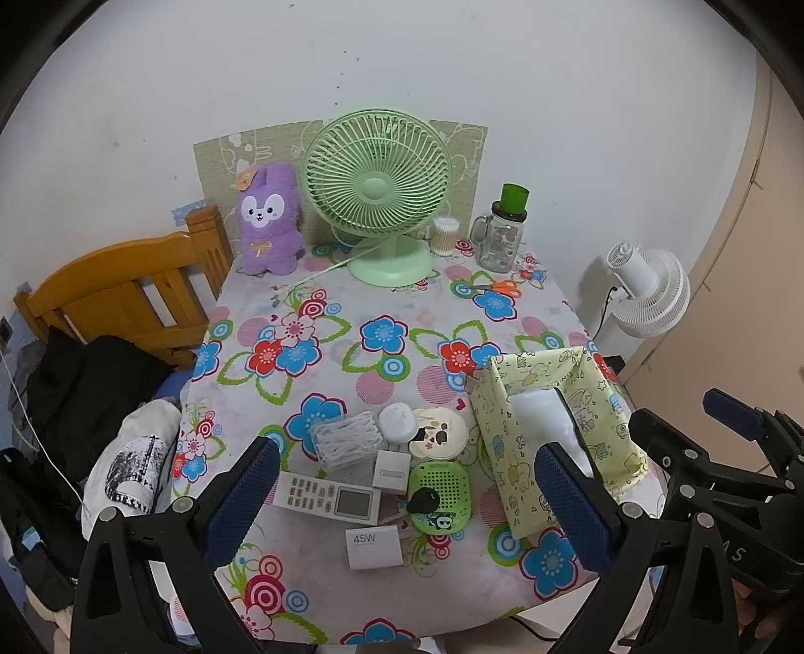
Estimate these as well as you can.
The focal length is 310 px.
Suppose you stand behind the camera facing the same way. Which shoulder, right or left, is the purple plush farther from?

Right

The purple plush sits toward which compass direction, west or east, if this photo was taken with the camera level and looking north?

West

